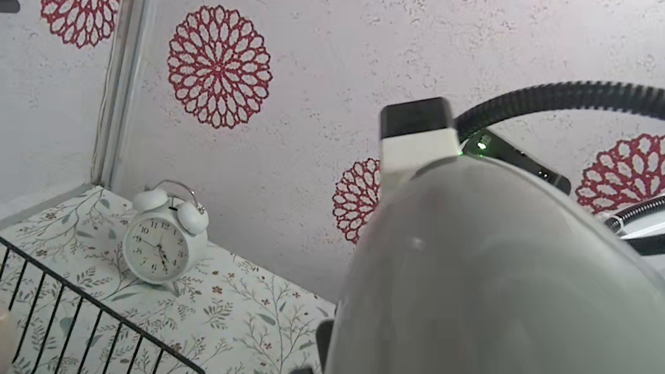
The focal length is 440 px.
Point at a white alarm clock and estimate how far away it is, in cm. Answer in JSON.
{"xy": [167, 234], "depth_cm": 63.9}
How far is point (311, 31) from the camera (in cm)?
75.0
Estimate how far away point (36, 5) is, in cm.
63.4
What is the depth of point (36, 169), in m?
0.748
